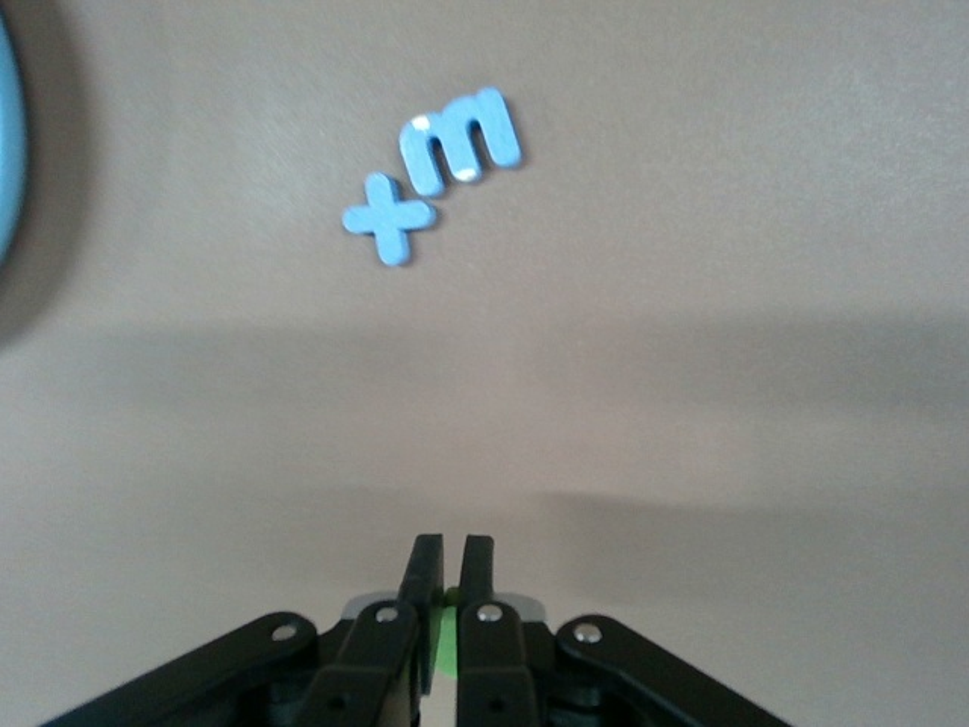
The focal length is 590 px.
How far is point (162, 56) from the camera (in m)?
0.204
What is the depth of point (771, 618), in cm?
21.1
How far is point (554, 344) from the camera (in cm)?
20.3
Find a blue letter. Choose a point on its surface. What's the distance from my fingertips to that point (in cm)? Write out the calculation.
Where the fingertips would meet: pixel (452, 591), depth ~ 16.4 cm
Blue letter: pixel (448, 127), depth ~ 18.7 cm
Ahead = object depth - fingertip depth = 18.7 - 16.4 = 2.3 cm
Right of the fingertips ~ -0.3 cm
Down from the fingertips ~ -14.0 cm
Straight-line distance = sqrt(ahead**2 + right**2 + down**2) = sqrt(2.3**2 + (-0.3)**2 + (-14.0)**2) = 14.2 cm
